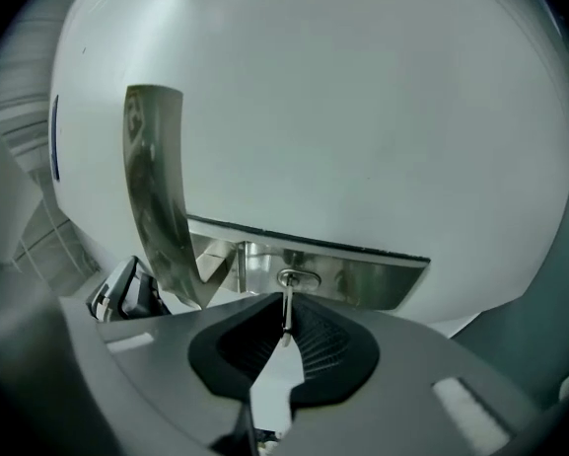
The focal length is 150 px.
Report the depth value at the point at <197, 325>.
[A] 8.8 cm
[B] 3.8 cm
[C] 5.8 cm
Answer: C
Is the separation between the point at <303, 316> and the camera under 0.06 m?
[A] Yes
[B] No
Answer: B
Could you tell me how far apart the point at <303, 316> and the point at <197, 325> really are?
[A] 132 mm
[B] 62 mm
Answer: B
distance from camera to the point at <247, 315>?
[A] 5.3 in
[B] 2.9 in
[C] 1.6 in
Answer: B
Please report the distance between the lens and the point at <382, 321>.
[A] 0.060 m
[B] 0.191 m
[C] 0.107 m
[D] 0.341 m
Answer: A
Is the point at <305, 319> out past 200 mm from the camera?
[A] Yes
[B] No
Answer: B
